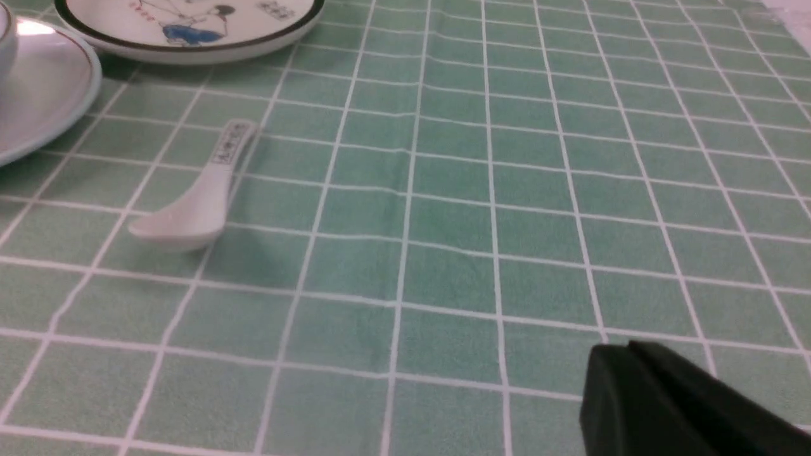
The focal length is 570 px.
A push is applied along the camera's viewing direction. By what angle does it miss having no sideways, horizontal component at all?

about 45 degrees

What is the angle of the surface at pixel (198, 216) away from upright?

about 74 degrees

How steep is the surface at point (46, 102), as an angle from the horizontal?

about 15 degrees

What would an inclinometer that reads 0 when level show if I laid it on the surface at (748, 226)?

about 0 degrees

